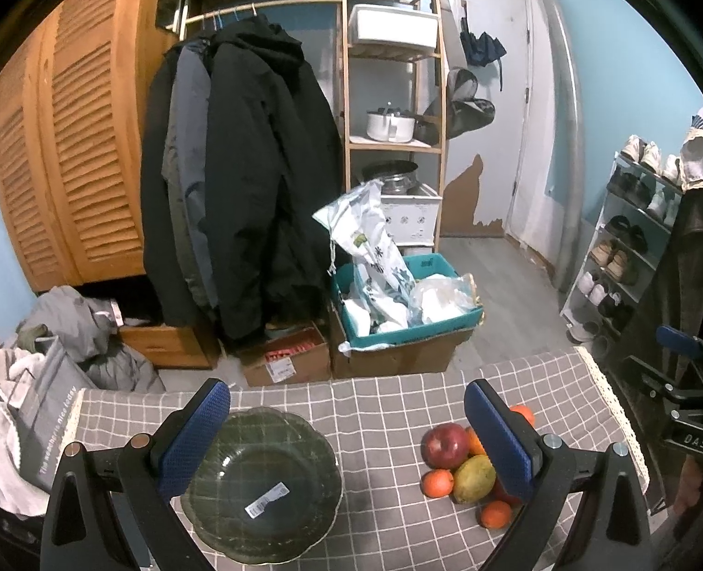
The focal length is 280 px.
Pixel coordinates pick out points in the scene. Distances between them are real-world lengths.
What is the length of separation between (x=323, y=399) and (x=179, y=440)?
1.312ft

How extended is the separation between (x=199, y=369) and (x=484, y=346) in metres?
1.103

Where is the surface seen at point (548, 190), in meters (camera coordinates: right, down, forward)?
(1.261, -0.623, 1.422)

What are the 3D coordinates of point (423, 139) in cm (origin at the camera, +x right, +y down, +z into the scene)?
(24.4, -49.4, 84.2)

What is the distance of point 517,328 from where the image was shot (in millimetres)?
1112

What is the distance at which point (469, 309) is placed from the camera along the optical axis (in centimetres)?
67.2

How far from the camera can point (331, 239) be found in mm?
568

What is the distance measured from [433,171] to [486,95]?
0.839 metres

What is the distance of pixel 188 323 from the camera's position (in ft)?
2.077

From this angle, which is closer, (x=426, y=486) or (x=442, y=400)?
(x=426, y=486)

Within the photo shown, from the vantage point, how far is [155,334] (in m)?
0.766

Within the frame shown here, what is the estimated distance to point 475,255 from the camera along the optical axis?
1637mm

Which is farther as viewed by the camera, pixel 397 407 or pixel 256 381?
pixel 256 381

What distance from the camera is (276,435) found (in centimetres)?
37.4

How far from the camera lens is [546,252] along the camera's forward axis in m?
1.556

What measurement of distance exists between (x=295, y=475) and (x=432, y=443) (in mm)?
205

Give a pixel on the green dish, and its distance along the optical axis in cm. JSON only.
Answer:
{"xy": [259, 485], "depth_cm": 32.5}
